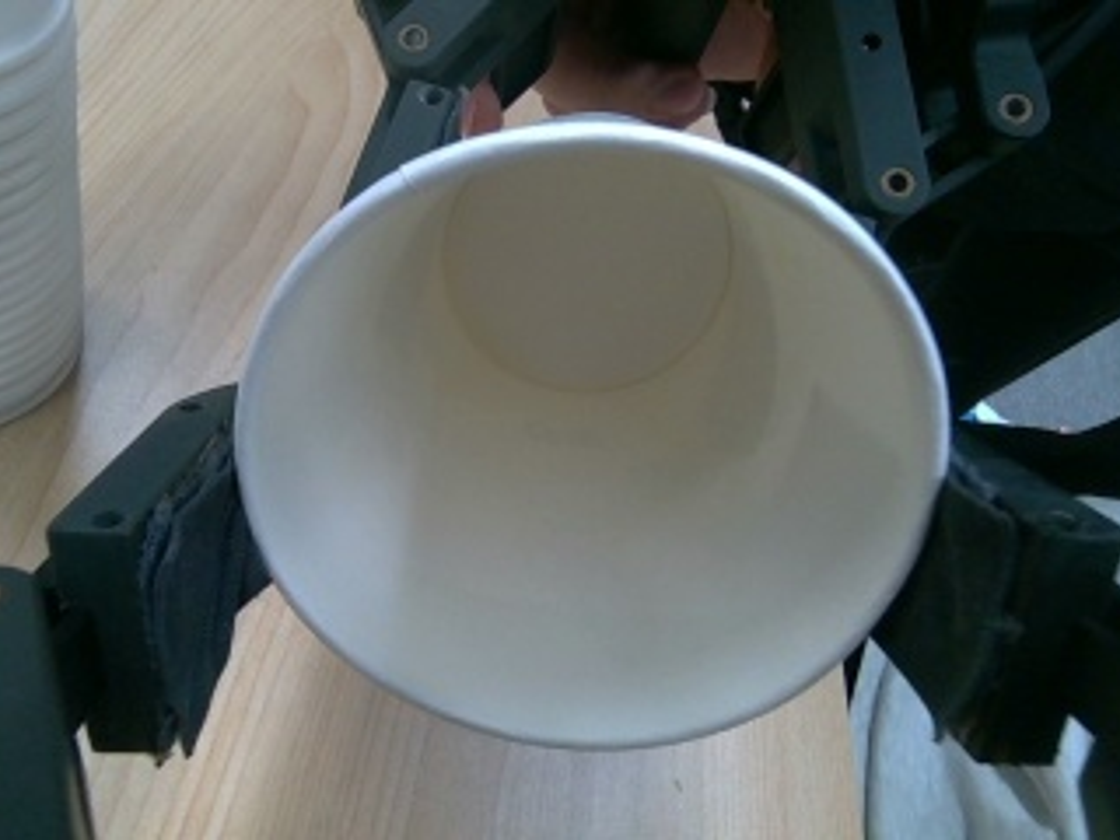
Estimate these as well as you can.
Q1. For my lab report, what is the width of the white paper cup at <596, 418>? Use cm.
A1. 7 cm

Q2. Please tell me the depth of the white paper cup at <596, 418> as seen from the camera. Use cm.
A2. 14 cm

